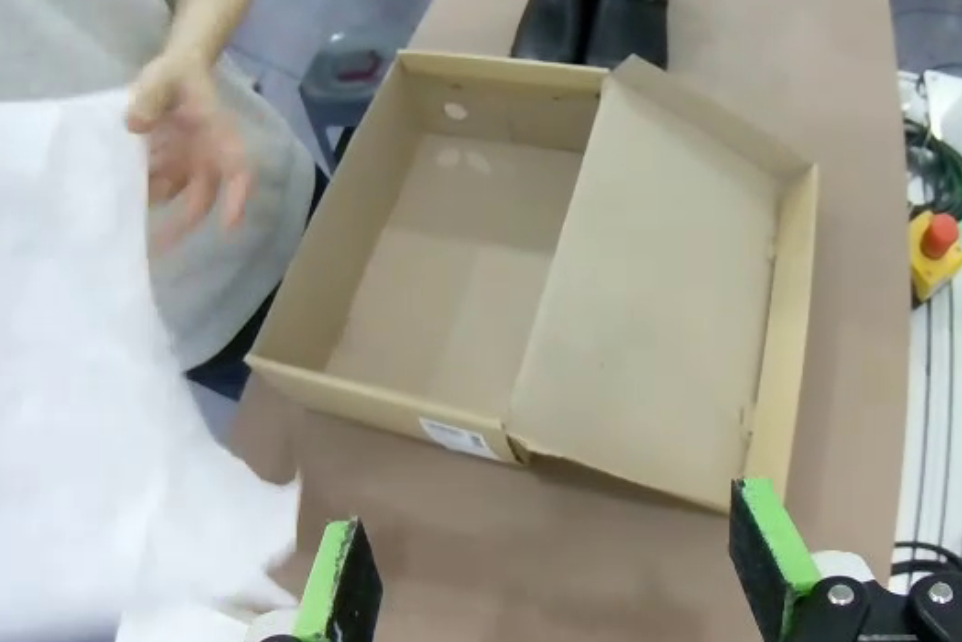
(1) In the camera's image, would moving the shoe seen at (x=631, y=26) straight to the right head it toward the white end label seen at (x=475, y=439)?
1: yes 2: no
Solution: 2
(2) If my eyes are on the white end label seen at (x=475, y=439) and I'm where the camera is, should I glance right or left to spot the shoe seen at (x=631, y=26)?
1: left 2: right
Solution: 2
